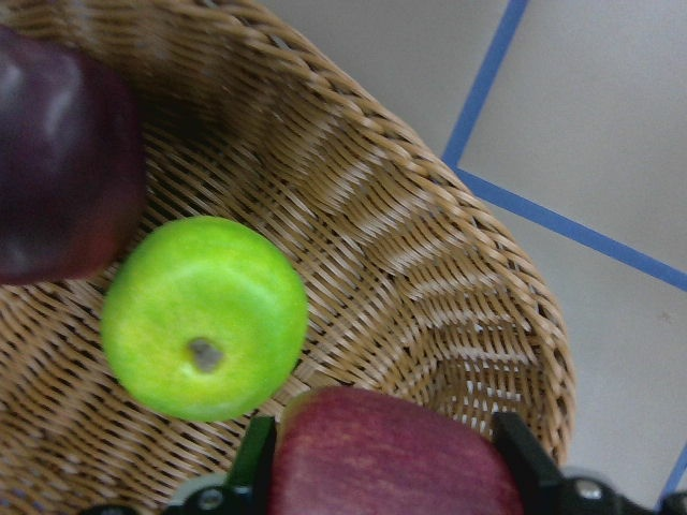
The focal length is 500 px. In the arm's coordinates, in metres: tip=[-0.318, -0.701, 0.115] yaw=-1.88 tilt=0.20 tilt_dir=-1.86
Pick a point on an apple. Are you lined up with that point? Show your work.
Apple: at (204, 324)
Where the gripper would land: (382, 437)
Gap right in the picture: about -0.056 m
Gap up in the picture: about 0.033 m
Picture right, in the arm's axes = (cos(yaw), sin(yaw)) = (cos(-1.88), sin(-1.88)) = (-0.304, -0.953)
Picture up, in the arm's axes = (-sin(yaw), cos(yaw)) = (0.953, -0.304)
Move = gap right * picture right + gap up * picture up = -0.056 * (-0.304, -0.953) + 0.033 * (0.953, -0.304) = (0.048, 0.043) m
New position = tip + move = (-0.318, -0.701) + (0.048, 0.043) = (-0.270, -0.658) m
Distance to move = sqrt(0.048^2 + 0.043^2) = 0.064 m
Lined up (within 0.02 m)? 0.064 >= 0.02, so no
